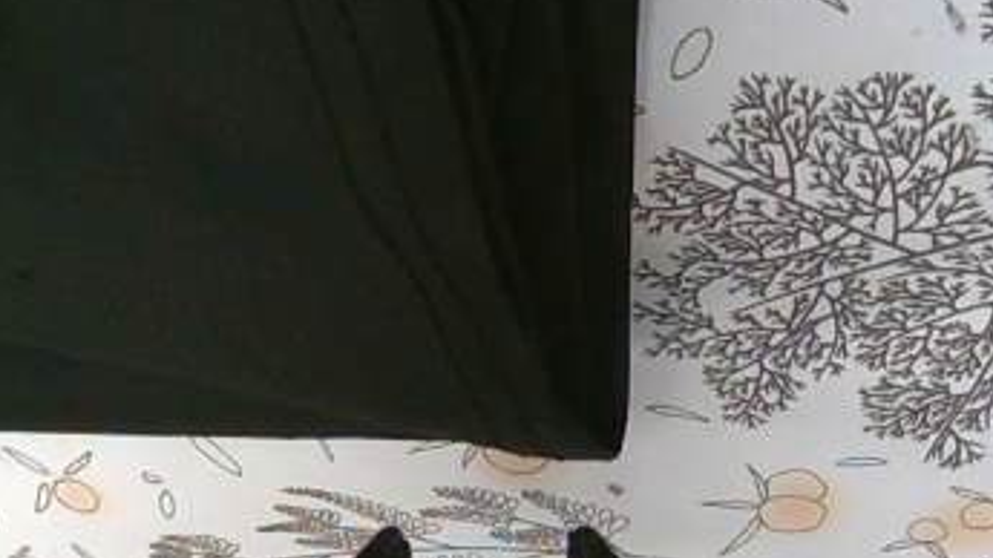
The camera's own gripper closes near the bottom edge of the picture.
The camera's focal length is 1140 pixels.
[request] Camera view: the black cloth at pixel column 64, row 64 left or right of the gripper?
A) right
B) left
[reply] B)
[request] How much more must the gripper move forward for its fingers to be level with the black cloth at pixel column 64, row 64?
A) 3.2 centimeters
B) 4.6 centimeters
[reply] A)
